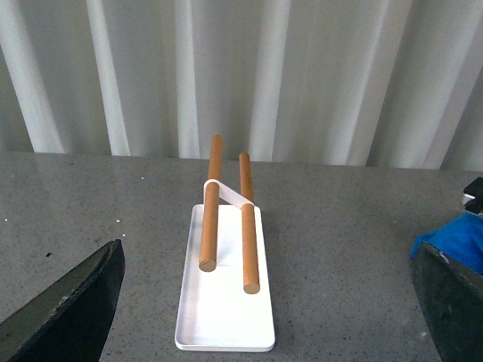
1. Which is the shorter reach from the fingertips, the towel at 473,238 or the tray at 224,305?
Looks like the tray.
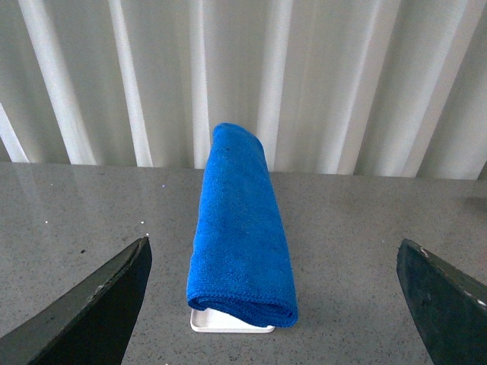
2. Which is the shorter reach from the fingertips, the towel at 240,228 or the white tray at 228,325?
Looks like the towel.
